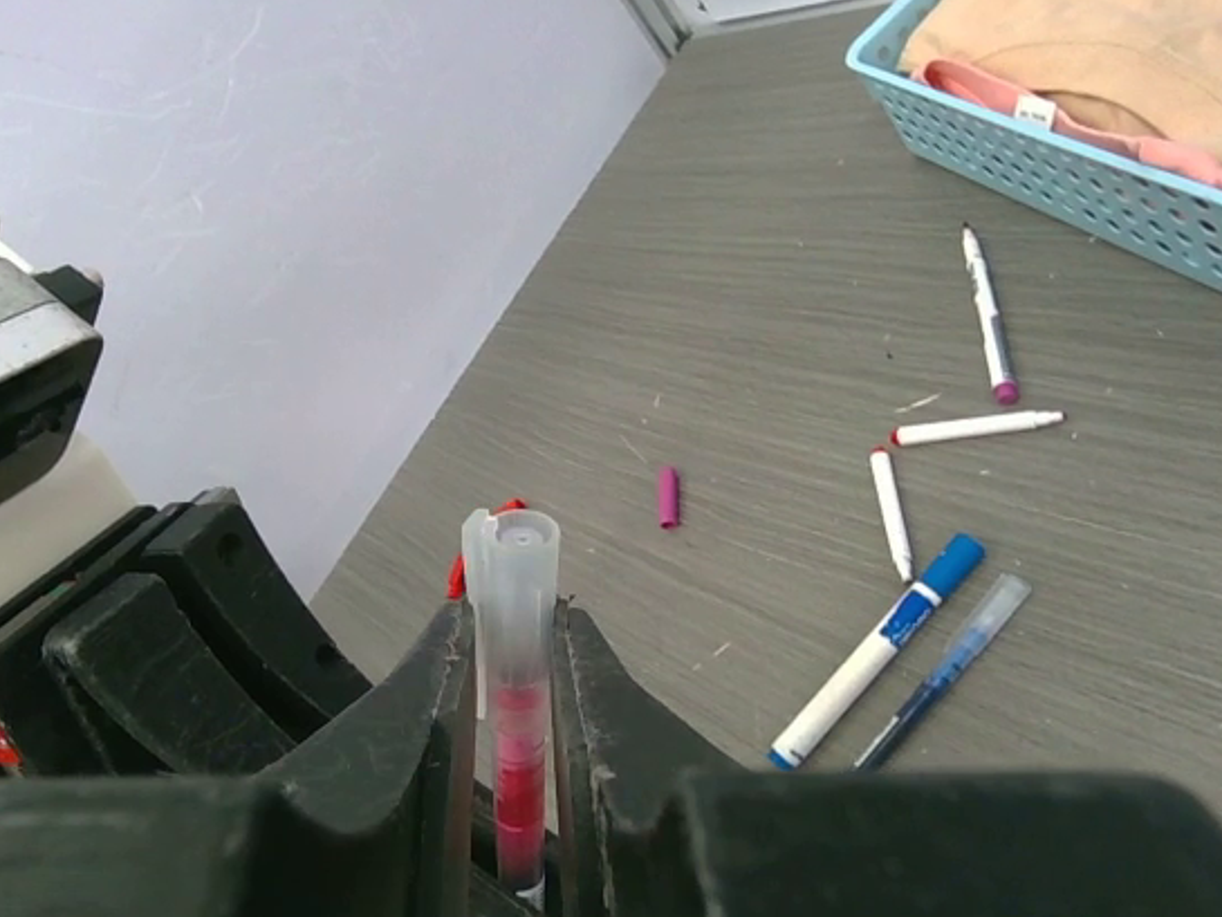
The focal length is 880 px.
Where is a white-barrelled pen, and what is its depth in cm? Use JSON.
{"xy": [884, 478], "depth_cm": 46.7}
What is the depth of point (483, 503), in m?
0.695
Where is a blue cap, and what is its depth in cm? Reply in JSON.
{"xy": [965, 552], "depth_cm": 41.5}
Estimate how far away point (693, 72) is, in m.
0.810
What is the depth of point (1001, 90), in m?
0.457
